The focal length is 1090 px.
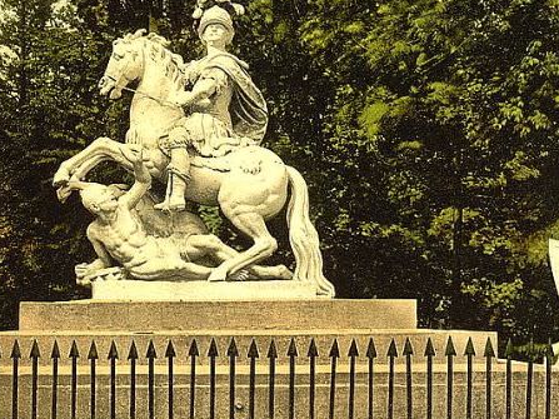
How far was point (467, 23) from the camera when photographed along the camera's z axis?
19785 millimetres

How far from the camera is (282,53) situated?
65.4 feet

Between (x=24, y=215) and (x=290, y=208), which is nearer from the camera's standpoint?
(x=290, y=208)

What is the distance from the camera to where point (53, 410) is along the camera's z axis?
7775 mm

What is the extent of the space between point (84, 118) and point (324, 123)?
14.4 ft

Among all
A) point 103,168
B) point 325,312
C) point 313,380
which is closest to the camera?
point 313,380

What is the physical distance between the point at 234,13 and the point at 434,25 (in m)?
8.07

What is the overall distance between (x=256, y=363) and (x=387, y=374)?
120 centimetres

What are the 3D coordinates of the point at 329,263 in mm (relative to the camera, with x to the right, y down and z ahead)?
(910, 984, 20024)

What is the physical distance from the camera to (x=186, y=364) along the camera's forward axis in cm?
885

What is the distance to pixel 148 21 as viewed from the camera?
1961 centimetres

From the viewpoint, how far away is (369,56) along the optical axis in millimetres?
19492

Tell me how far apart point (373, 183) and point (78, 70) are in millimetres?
5746

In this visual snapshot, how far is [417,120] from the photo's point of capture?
19.8 metres

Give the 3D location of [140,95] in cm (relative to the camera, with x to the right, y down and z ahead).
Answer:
(-145, -119, 1135)

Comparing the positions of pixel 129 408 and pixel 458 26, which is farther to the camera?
pixel 458 26

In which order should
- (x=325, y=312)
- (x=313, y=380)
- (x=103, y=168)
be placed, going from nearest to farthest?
(x=313, y=380) → (x=325, y=312) → (x=103, y=168)

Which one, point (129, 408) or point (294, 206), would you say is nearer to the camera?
point (129, 408)

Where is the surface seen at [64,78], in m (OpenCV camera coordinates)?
(-3.94, -2.41, 19.82)

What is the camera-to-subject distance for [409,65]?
1979 centimetres

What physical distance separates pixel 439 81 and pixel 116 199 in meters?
9.89

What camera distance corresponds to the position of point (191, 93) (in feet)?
36.8

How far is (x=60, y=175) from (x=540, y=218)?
1089 cm
